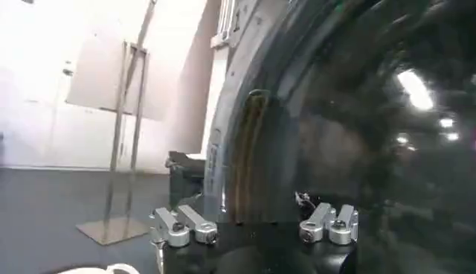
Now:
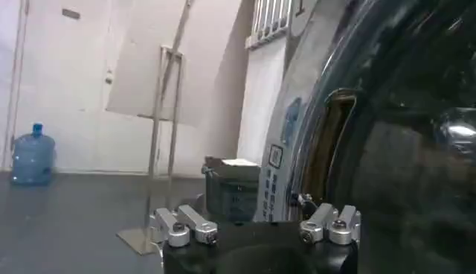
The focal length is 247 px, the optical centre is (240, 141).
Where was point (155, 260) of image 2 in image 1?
[117, 250]
